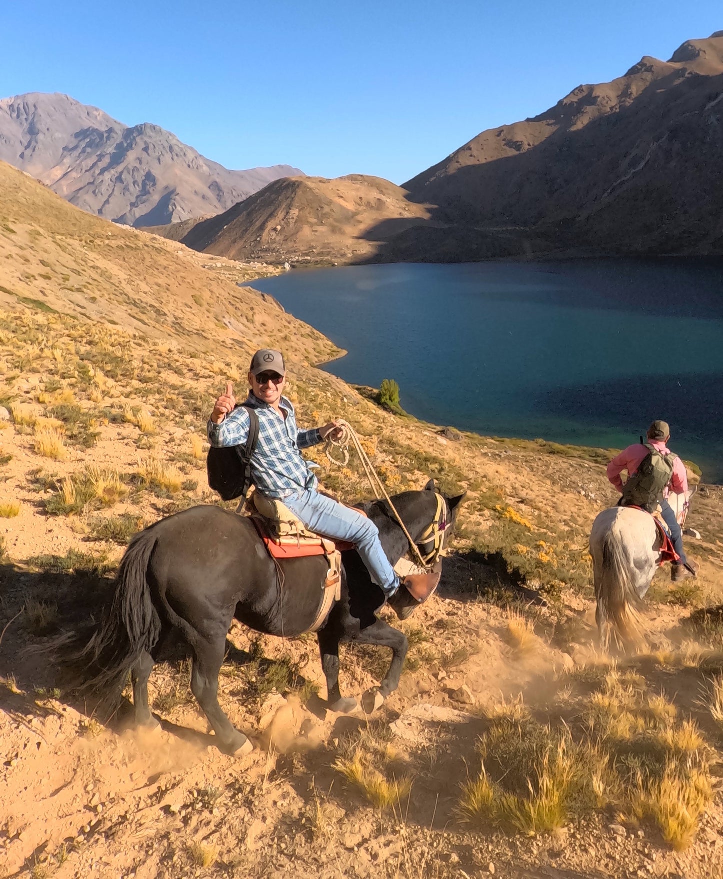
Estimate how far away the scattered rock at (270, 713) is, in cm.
431.6
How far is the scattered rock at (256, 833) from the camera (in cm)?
304.9
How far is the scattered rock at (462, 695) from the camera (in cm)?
472.3
